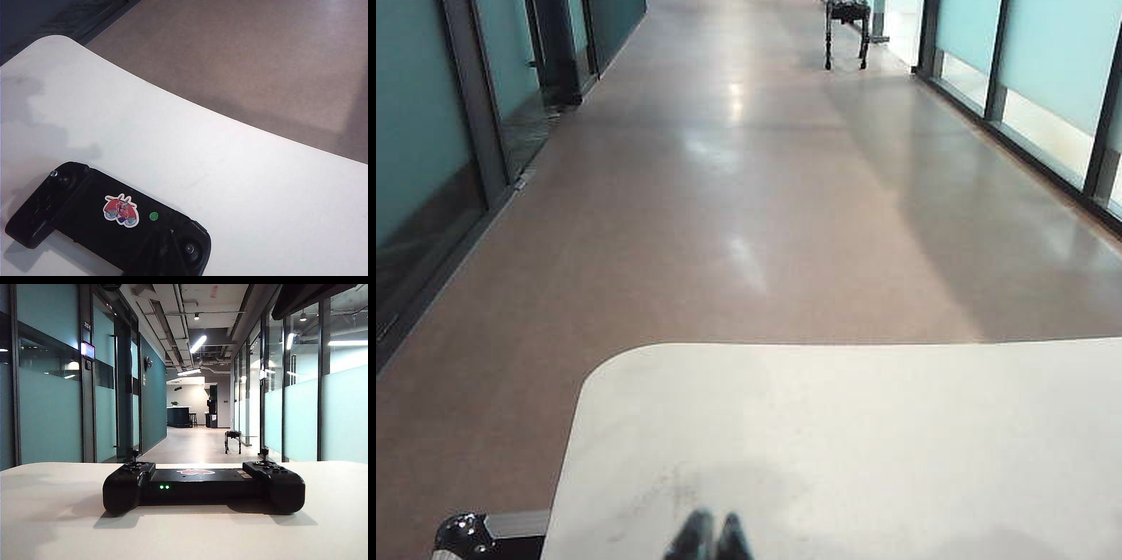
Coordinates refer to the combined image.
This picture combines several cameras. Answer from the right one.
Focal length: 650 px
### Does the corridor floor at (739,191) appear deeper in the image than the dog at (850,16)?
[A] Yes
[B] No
B

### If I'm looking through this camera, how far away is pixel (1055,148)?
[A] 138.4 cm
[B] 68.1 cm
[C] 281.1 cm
C

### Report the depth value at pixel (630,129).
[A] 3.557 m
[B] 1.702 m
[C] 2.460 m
A

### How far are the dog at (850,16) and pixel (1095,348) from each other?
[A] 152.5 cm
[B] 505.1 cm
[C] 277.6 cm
B

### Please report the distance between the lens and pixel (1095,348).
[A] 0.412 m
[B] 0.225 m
A

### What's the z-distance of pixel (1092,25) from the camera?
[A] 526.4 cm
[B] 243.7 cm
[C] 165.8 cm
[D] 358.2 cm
B

